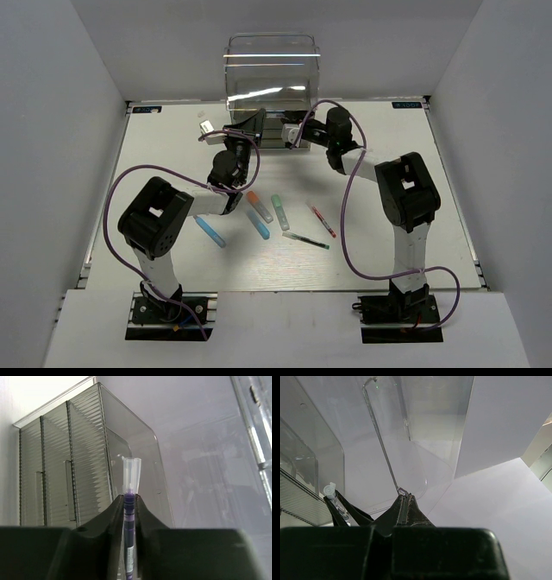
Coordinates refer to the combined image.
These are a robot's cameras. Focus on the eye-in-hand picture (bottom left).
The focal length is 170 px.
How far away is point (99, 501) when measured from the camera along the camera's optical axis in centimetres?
17.4

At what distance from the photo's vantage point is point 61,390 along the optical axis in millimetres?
364

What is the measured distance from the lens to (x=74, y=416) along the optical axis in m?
0.211

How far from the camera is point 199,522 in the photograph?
33.1cm

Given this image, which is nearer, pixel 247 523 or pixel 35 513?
pixel 35 513

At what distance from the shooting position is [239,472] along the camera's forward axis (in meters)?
0.316

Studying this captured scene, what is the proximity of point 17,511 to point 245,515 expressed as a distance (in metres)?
0.373

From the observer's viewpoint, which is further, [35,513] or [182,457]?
[182,457]

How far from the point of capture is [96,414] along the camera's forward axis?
0.196m

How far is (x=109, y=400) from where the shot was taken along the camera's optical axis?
22.5cm

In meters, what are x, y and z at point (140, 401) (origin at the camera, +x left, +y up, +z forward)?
(-0.012, 0.207, 0.437)

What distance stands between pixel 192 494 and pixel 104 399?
0.245 meters

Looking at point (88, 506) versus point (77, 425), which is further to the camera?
point (77, 425)

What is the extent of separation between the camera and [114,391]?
1.579 ft

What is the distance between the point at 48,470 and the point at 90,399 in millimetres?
105

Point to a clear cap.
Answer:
(132,476)

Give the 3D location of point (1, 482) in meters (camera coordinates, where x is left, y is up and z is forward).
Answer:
(0.178, -0.002, 0.218)

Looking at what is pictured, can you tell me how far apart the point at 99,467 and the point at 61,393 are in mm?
123
